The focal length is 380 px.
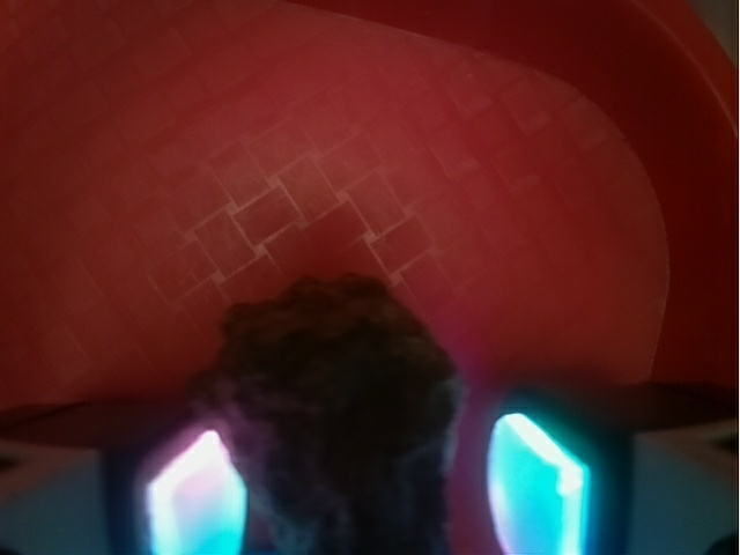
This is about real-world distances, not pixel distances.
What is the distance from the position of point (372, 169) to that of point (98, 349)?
5.9cm

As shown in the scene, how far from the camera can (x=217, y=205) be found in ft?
0.22

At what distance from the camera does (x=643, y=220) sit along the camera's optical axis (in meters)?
0.07

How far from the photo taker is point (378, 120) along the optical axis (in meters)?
0.07

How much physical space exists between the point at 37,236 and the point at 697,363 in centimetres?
12.6

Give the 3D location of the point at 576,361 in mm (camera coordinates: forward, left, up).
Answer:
(73, -44, -15)

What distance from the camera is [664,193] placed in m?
0.07

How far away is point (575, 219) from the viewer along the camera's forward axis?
71mm

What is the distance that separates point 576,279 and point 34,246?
0.10m

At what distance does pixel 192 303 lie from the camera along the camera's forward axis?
67mm

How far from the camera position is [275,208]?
0.07m

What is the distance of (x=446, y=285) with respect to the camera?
0.231 feet

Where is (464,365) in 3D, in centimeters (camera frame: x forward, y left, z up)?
(7.2, -2.1, -1.6)

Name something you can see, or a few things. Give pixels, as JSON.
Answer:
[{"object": "rock", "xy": [334, 393]}]

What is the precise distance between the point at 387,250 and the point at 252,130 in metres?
0.03
